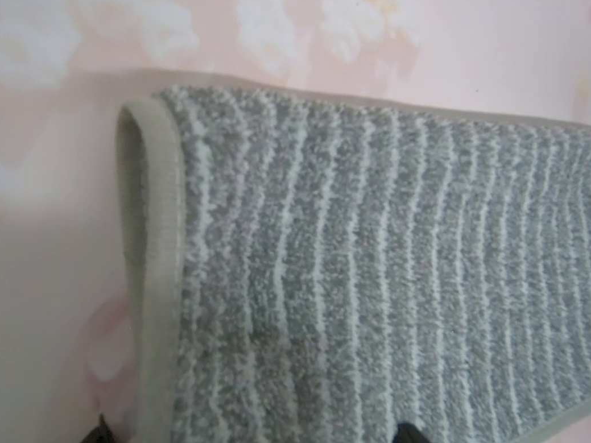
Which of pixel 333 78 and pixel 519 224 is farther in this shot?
pixel 519 224

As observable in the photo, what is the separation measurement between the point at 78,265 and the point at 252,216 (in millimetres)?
48

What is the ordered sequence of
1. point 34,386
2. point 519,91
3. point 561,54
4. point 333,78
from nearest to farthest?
1. point 34,386
2. point 333,78
3. point 519,91
4. point 561,54

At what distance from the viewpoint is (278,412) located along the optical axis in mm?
107

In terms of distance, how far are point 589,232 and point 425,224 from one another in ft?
0.369

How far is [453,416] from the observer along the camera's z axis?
0.454 ft

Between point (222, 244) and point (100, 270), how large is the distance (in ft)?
0.111

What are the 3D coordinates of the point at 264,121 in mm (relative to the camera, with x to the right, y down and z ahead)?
(-10, -28, 116)

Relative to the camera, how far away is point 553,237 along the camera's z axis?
0.616ft

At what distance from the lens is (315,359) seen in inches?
4.51

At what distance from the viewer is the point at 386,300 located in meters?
0.130

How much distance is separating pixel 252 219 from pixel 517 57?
6.61 inches

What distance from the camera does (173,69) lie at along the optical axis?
11.2 centimetres

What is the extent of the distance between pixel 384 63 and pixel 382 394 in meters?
0.114

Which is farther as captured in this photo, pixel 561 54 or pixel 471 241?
pixel 561 54

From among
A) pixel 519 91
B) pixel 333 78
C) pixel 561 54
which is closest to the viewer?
pixel 333 78

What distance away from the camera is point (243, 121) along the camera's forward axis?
4.40 inches

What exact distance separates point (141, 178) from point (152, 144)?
0.012m

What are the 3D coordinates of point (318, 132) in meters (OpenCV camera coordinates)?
(0.007, -0.027, 0.126)

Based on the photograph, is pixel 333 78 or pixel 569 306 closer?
pixel 333 78

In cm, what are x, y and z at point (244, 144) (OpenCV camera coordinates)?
(-1.5, -2.0, 10.8)

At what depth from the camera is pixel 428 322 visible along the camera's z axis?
140mm

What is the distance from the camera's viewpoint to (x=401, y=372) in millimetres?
133
